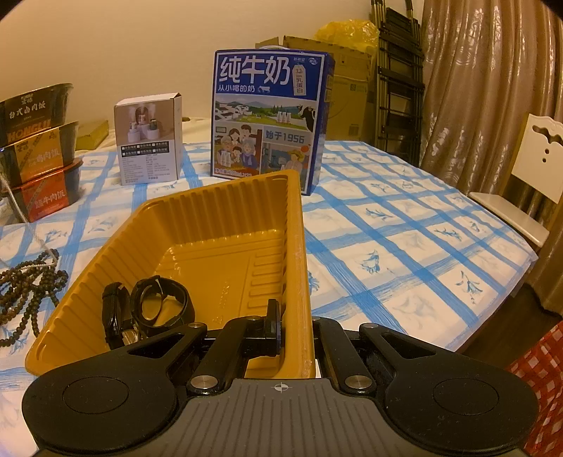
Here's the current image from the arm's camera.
- Estimate the distance from the camera to the small white product box seen at [150, 137]. Round it.
- 46 cm.
- Estimate the distance from the camera to the blue-checked tablecloth seen at [405, 246]. Round it.
- 38 cm.
- Estimate the distance from the camera to point [298, 93]. Round it.
- 41 cm.
- Estimate the distance from the camera to the black watch seen at [162, 306]. Round it.
- 22 cm.
- Estimate the distance from the camera to the blue milk carton box seen at [271, 120]. Round it.
- 46 cm.
